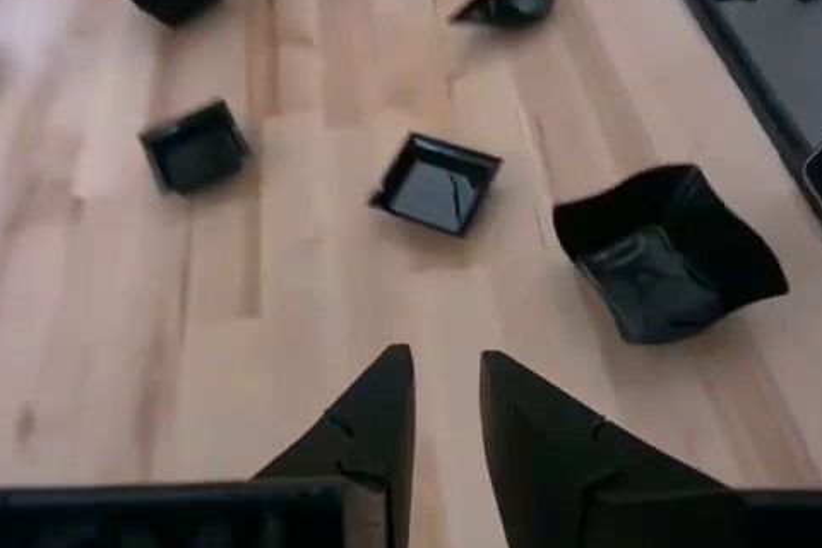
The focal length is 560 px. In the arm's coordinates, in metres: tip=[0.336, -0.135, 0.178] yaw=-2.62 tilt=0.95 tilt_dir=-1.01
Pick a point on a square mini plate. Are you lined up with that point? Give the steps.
Square mini plate: at (439, 177)
Where the gripper would land if lowered straight down: (445, 530)
Gap right in the image ≈ 0.006 m
Gap up in the image ≈ 0.193 m
Image right, in the arm's axes = (cos(yaw), sin(yaw)) = (cos(-2.62), sin(-2.62)) = (-0.867, -0.498)
Image up, in the arm's axes = (-sin(yaw), cos(yaw)) = (0.498, -0.867)
Move = gap right * image right + gap up * image up = 0.006 * (-0.867, -0.498) + 0.193 * (0.498, -0.867) = (0.091, -0.170) m
Goal = tip + move = (0.336, -0.135) + (0.091, -0.170) = (0.427, -0.305) m
Length of the move = sqrt(0.091^2 + (-0.170)^2) = 0.193 m
Lined up (within 0.02 m)? 0.193 >= 0.02, so no
